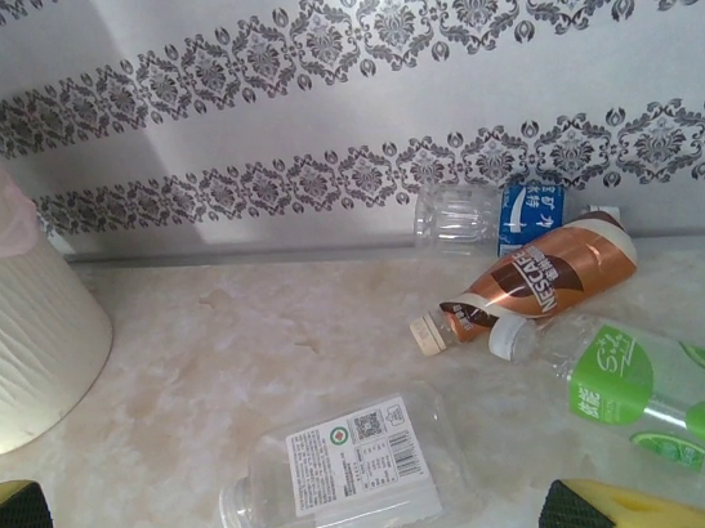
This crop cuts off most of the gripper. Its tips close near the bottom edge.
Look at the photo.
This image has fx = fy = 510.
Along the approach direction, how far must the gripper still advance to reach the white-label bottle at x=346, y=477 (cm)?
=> 17.1 centimeters
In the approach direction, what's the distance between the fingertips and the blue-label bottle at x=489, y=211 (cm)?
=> 34.6 centimeters
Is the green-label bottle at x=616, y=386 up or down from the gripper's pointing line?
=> down
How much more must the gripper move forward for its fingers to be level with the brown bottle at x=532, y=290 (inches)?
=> 10.4 inches
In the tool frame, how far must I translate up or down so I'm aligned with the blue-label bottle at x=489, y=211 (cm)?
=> down 3.3 centimeters
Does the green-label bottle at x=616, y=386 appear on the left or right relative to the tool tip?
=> right
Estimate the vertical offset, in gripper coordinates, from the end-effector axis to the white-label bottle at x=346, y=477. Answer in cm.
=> down 15.6 centimeters
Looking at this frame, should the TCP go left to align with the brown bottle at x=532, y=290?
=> no
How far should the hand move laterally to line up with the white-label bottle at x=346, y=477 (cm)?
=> right 3.2 centimeters
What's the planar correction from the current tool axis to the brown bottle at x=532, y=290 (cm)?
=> right 17.2 centimeters, down 7.0 centimeters
